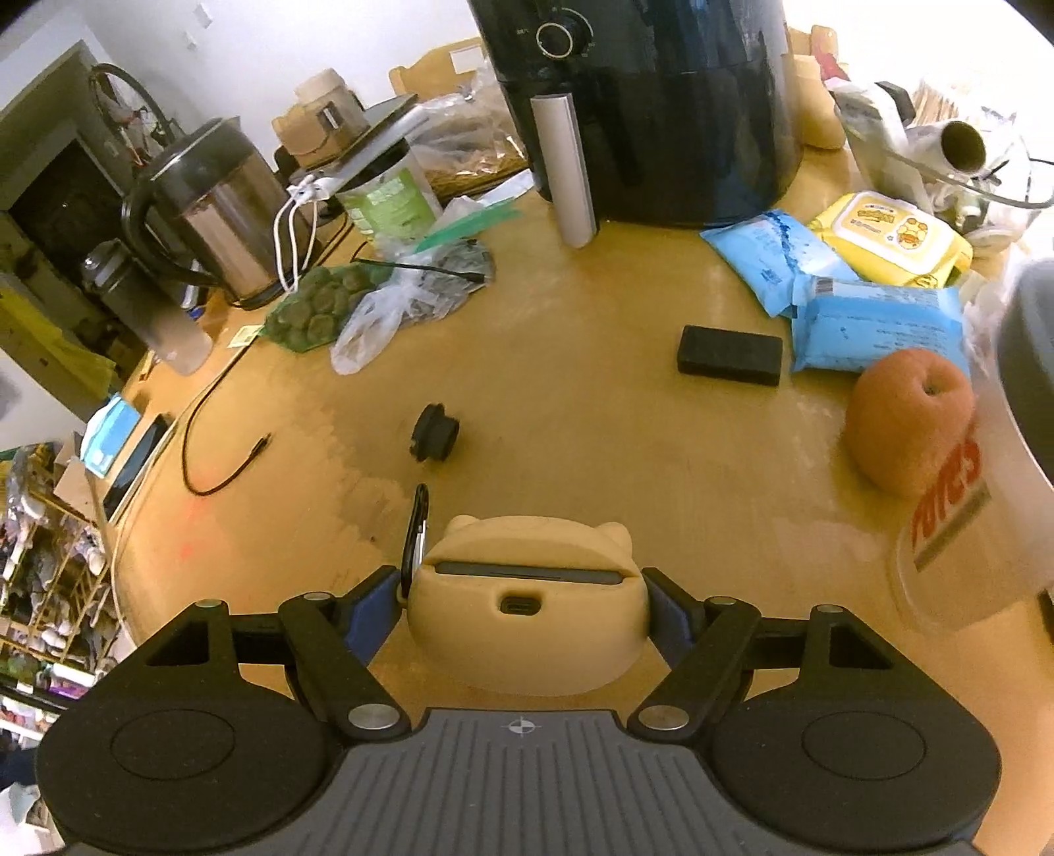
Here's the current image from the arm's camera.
If someone who confuses left with right were asked to point at the object on the right here, which would they point at, the black rectangular block seen at (730, 356) or the round brownish fruit seen at (910, 422)?
Answer: the black rectangular block
Reading across the image the way English is read, which one comes later, the blue wipe packs or the small black cap seen at (433, 435)?
Answer: the blue wipe packs
To tow the black rectangular block seen at (730, 356) farther from the small black cap seen at (433, 435), which way should the robot drag it, right or left?
Answer: right
